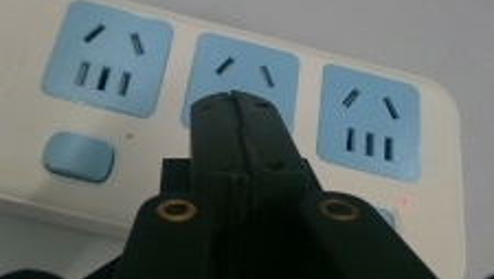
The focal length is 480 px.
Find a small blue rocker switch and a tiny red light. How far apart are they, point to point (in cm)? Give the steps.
Small blue rocker switch: pixel (80, 157), depth ≈ 13.2 cm
Tiny red light: pixel (405, 201), depth ≈ 14.3 cm
Gap in the image plane ≈ 9.6 cm
Depth gap = 14.3 - 13.2 = 1.1 cm
Total distance = √(gap in the image plane² + depth gap²) = √(9.6² + 1.1²) = 9.7 cm
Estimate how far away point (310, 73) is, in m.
0.154
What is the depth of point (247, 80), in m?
0.150
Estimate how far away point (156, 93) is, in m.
0.143
